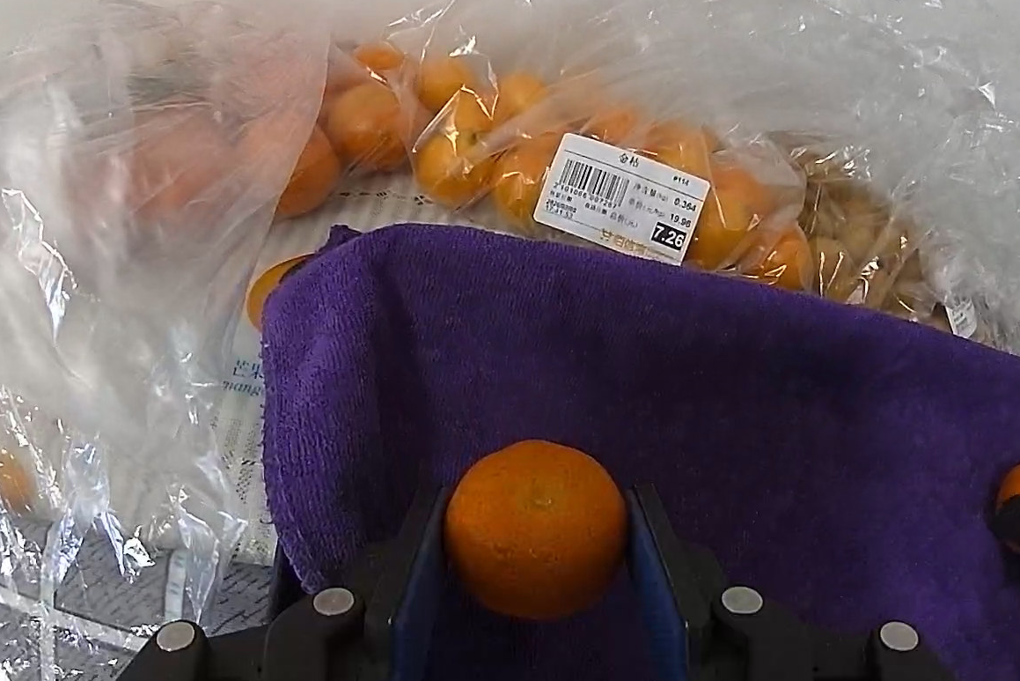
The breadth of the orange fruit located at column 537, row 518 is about 36 millimetres.
